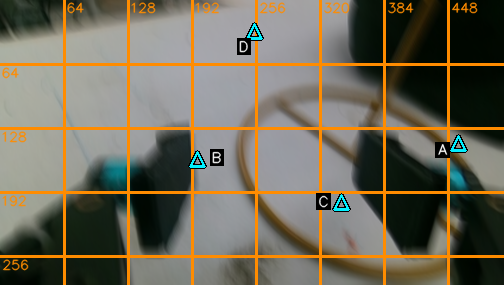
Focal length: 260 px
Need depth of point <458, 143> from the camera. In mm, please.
204 mm, roughly.
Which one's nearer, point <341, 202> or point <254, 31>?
Point <341, 202> is closer.
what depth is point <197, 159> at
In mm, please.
Depth: 173 mm.
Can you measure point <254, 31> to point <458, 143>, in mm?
About 262 mm.
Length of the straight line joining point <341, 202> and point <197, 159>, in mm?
Roughly 95 mm.
